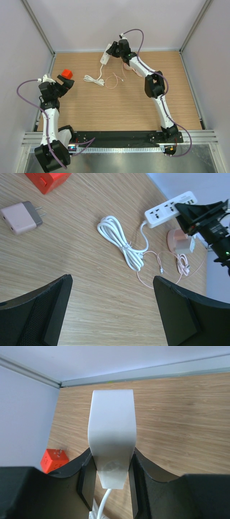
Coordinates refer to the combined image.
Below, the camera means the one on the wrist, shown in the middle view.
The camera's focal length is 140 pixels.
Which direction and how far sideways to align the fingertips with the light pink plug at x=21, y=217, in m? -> Left: 0.141 m
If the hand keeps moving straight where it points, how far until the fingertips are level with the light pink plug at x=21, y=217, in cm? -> 11.0 cm
